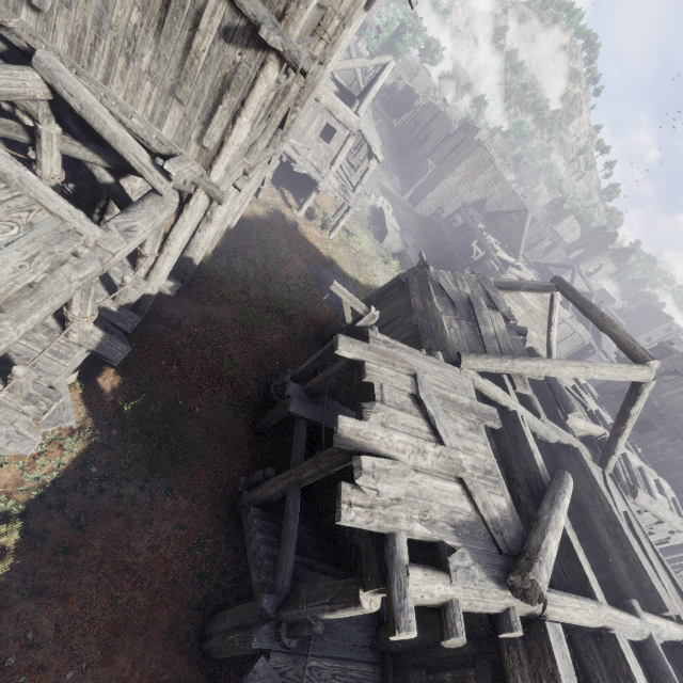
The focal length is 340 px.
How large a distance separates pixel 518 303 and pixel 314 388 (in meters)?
9.11

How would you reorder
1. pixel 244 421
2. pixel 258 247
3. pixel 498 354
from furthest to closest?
pixel 258 247 → pixel 244 421 → pixel 498 354

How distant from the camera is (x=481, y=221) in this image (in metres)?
32.3

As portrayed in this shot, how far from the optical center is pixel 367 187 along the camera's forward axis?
3334 centimetres

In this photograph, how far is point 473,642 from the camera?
5371mm

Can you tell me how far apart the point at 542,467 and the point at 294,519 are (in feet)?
19.7

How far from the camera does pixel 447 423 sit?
6477 millimetres

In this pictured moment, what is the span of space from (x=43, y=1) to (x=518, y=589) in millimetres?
11306

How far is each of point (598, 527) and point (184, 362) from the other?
508 inches

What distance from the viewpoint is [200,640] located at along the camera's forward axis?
6664 mm

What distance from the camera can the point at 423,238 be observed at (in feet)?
117

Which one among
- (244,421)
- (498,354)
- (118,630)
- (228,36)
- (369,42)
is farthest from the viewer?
(369,42)

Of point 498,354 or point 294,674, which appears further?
point 498,354

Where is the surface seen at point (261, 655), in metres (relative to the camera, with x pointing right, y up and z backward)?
(-1.18, -4.66, -5.06)

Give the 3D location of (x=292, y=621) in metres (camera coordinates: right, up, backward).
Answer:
(-0.75, -4.34, -5.29)

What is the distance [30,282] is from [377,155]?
784 inches

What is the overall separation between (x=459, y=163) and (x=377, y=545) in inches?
1639

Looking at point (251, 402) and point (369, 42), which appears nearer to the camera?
point (251, 402)

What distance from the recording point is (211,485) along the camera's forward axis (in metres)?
8.52

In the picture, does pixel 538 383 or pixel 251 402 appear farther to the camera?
pixel 538 383

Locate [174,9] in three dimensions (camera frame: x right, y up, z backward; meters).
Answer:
(-2.64, 5.26, -5.41)

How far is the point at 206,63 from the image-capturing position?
19.3ft

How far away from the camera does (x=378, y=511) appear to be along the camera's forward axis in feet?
15.0
